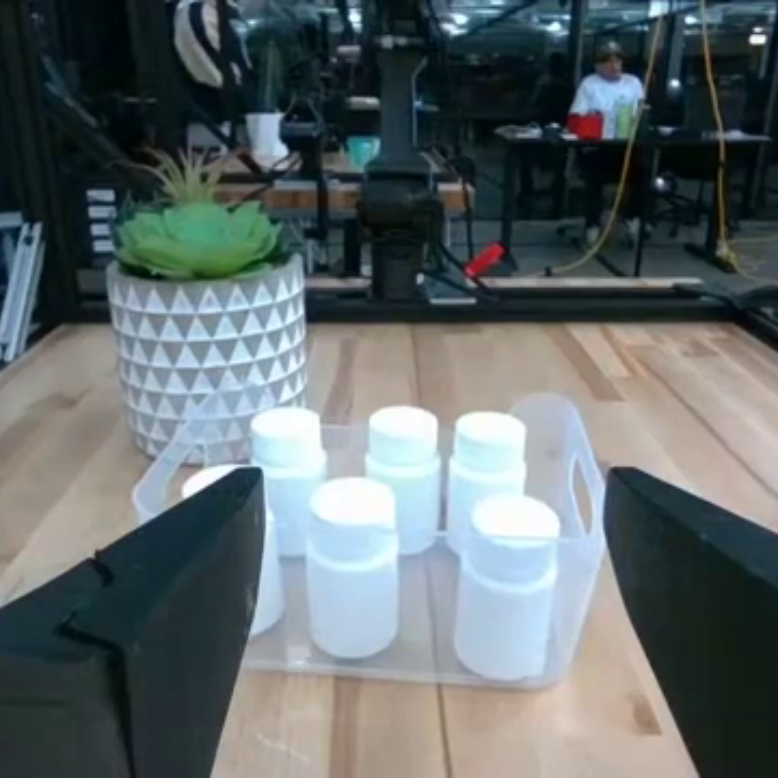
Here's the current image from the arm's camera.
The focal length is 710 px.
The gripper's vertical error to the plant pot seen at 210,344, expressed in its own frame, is 7.1 centimeters down.
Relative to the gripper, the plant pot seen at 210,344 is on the left.
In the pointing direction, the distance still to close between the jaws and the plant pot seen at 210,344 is 32.2 centimeters.
